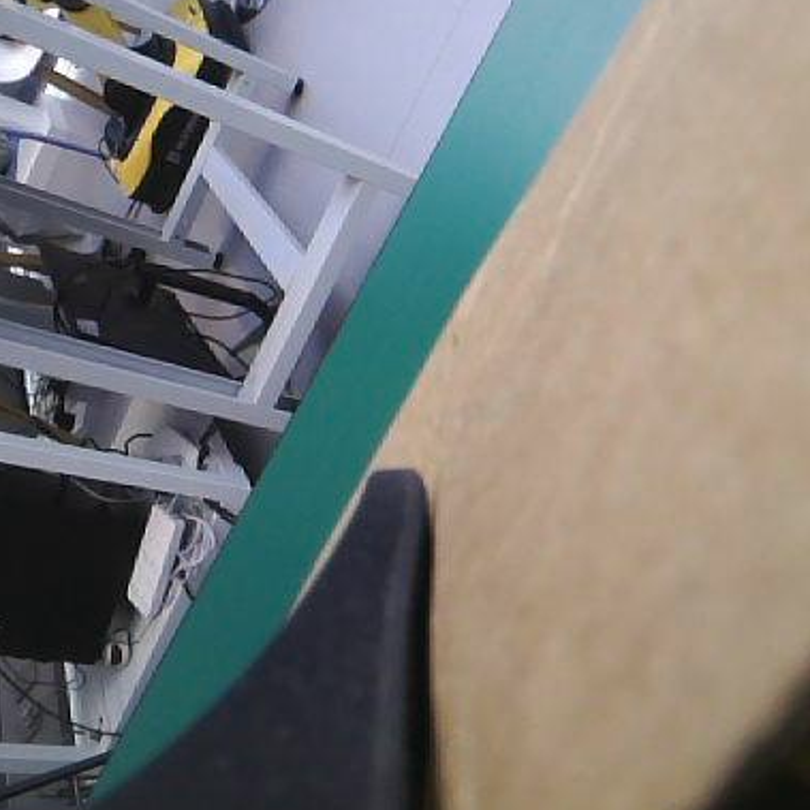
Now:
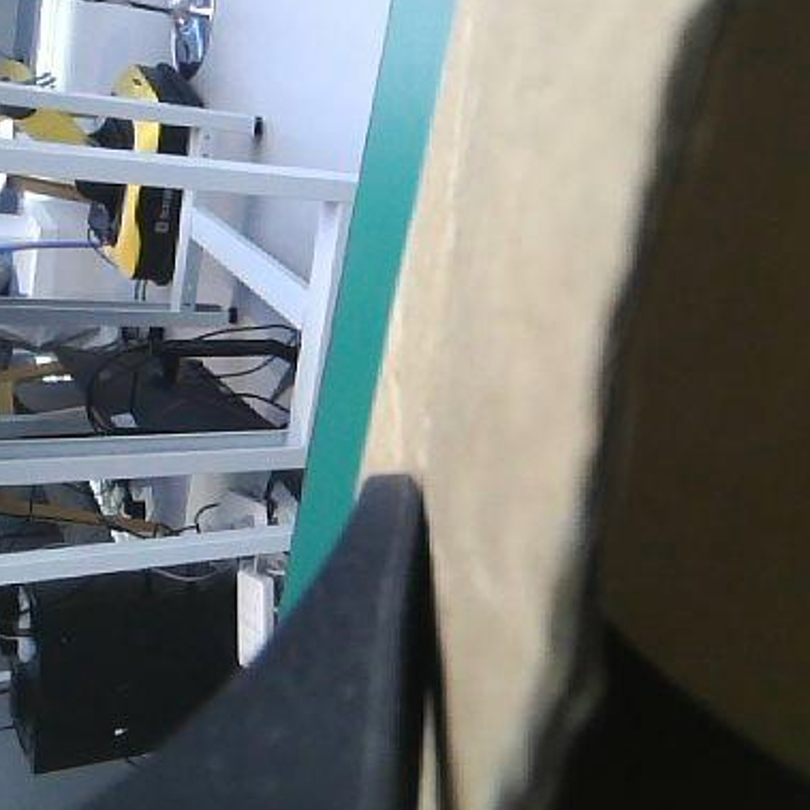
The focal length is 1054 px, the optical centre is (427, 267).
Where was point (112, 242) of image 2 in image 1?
[121, 157]
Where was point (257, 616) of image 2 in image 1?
[159, 555]
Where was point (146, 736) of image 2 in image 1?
[16, 641]
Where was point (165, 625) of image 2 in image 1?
[66, 536]
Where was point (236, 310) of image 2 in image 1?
[222, 256]
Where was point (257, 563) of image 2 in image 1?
[174, 502]
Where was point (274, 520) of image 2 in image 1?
[204, 466]
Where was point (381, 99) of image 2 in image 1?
[488, 60]
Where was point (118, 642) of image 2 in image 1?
[16, 539]
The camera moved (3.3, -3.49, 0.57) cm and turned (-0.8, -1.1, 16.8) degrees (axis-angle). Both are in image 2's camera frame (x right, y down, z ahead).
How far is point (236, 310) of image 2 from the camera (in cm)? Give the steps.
In image 1: (222, 256)
Lens distortion: small
Corrected for the turn = (222, 256) rotated by (0.8, 1.1, -16.8) degrees = (246, 298)
Shift in y = 298 - 310 = -12 px
Pixels from centre = 298 - 267 = 31 px
Depth = (focal length · move down - pixels from centre · move ahead) / shift = (1054 · (-3.49) - 31 · 0.57) / (-12) = (-3678.46 - 17.67) / (-12) = -3696.13 / (-12) = 308.0 cm
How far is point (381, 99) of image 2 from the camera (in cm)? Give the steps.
In image 1: (488, 60)
Lens distortion: small
Corrected for the turn = (488, 60) rotated by (0.8, 1.1, -16.8) degrees = (443, 33)
Shift in y = 33 - 99 = -66 px
Pixels from centre = 33 - 267 = -234 px
Depth = (focal length · move down - pixels from centre · move ahead) / shift = (1054 · (-3.49) - (-234) · 0.57) / (-66) = (-3678.46 - (-133.38)) / (-66) = -3545.08 / (-66) = 53.7 cm
